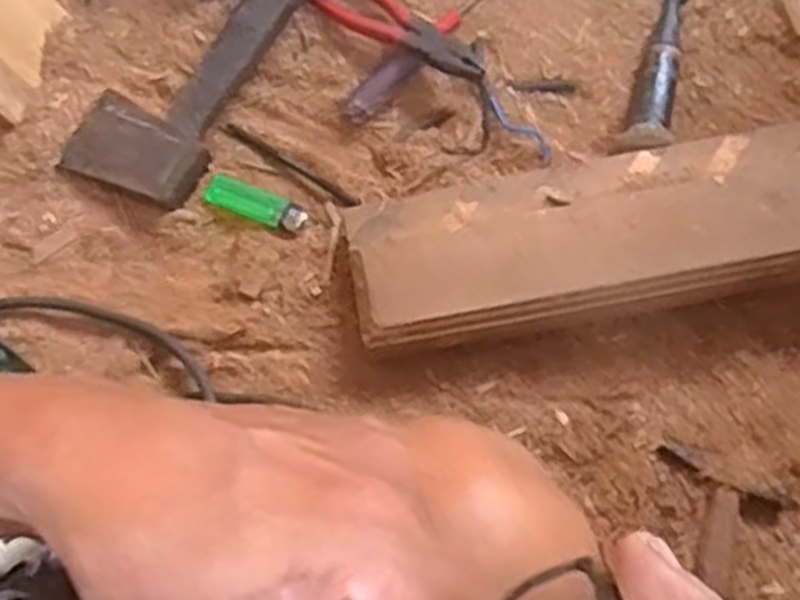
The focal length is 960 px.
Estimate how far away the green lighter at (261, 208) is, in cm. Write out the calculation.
Edges: (204, 186), (307, 226)
Actual span ~ 8.7 cm
Span in the image = sqrt((307 - 204)**2 + (226 - 186)**2) = 110 px
Distance from the camera = focal length * actual span / span in the image = 960 * 8.7 / 110 = 75.9 cm
